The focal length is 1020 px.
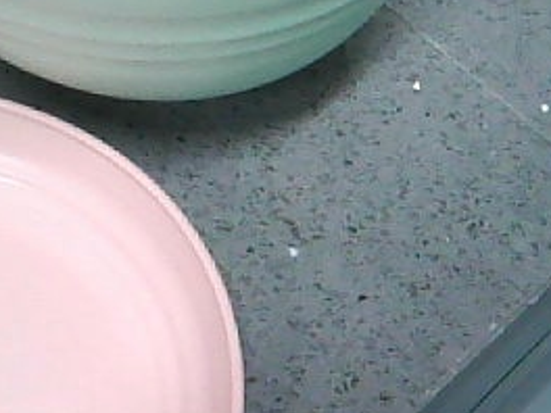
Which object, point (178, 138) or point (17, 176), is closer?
point (17, 176)

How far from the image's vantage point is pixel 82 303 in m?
0.312

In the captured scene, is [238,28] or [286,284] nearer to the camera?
[238,28]

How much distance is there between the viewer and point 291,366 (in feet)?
1.019

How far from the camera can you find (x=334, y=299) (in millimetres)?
325

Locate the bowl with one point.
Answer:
(161, 9)

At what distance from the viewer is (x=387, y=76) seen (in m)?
0.381

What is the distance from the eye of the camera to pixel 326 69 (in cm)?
37.9

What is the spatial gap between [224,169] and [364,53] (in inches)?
3.05

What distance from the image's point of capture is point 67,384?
0.297 meters

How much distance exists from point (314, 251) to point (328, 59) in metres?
0.085

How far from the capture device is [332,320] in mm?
321

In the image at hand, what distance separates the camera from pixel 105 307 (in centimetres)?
31.1

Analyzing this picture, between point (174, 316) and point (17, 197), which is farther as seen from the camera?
point (17, 197)

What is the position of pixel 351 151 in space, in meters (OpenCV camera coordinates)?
(0.027, -0.019, 0.360)

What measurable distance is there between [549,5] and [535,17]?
1.1 centimetres

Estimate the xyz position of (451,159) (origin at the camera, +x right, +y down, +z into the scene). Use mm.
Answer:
(63, -17, 362)

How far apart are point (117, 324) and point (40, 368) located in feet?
0.082
